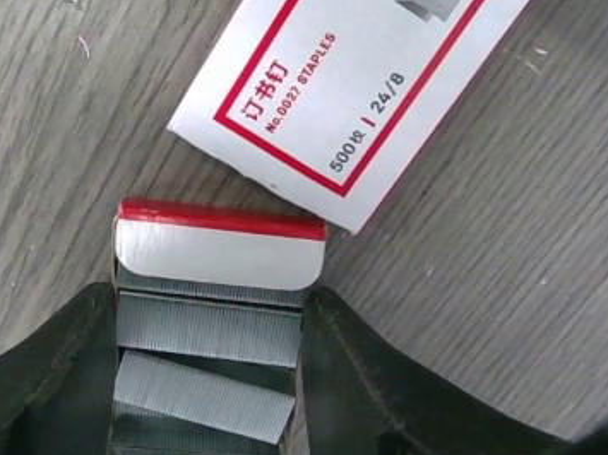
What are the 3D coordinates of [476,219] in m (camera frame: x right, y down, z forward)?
(0.033, -0.002, 0.148)

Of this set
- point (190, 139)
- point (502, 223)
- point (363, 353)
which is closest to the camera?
point (363, 353)

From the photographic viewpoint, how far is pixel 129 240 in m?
0.13

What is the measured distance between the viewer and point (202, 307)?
140 millimetres

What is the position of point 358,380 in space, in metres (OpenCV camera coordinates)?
(0.007, 0.019, 0.094)

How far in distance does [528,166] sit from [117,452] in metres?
0.10

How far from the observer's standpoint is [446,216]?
14.7cm

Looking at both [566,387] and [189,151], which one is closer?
[189,151]

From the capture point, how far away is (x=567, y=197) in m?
0.15

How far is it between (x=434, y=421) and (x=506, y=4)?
7.1 cm

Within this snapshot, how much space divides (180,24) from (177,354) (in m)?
0.06

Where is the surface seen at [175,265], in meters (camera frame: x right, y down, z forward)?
(-0.024, 0.007, 0.133)

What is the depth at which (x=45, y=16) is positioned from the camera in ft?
0.41

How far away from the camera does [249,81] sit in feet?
0.40

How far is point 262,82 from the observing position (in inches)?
4.77

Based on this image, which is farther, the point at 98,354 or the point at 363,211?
the point at 363,211

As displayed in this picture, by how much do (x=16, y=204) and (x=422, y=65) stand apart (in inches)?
3.12

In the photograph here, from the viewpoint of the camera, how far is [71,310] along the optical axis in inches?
4.84

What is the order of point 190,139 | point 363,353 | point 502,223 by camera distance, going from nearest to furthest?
point 363,353, point 190,139, point 502,223

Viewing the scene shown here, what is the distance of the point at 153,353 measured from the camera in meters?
0.14

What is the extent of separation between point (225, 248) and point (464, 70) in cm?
5.1

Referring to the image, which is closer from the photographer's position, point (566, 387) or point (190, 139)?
point (190, 139)
